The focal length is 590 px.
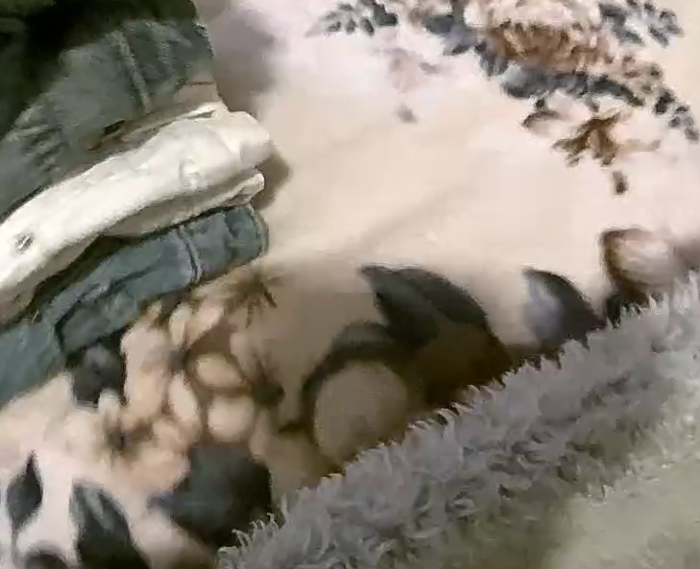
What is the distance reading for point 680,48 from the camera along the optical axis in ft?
1.25

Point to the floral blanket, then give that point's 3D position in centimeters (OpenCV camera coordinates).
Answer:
[479, 151], at (7.3, -7.7, 32.2)

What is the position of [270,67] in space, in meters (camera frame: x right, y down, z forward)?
(-0.044, -0.139, 0.355)

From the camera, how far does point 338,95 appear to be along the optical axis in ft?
1.12

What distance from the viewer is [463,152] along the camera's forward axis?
0.32 metres

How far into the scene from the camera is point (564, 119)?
1.100 ft

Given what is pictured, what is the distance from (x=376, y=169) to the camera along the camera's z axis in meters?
0.32

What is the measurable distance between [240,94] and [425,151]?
115mm

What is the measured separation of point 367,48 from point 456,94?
65 millimetres

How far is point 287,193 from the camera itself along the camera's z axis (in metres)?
0.31

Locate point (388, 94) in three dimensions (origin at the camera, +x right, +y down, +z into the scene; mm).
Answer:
(26, -115, 342)

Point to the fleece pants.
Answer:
(573, 458)

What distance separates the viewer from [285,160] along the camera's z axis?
0.32 metres

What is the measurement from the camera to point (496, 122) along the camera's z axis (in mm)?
333
